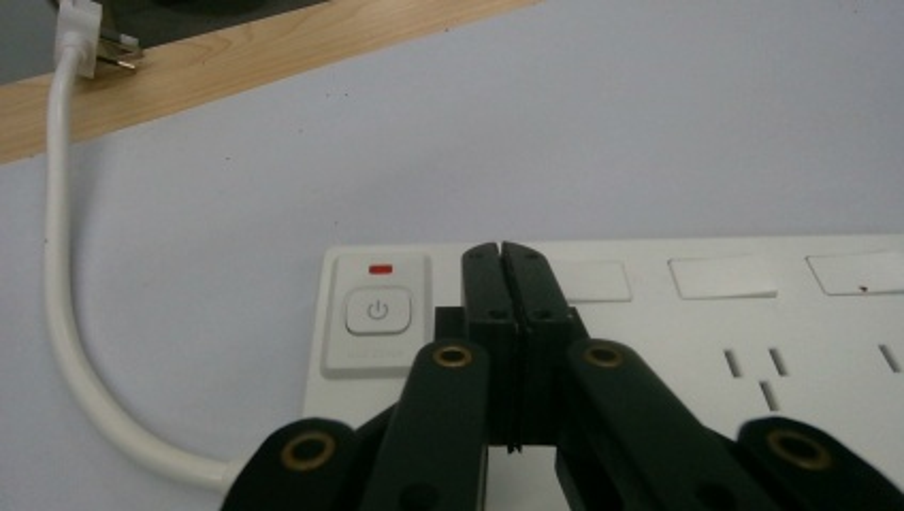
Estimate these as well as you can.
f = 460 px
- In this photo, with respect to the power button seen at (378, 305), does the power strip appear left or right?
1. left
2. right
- 2
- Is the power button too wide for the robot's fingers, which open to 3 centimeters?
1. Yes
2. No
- 2
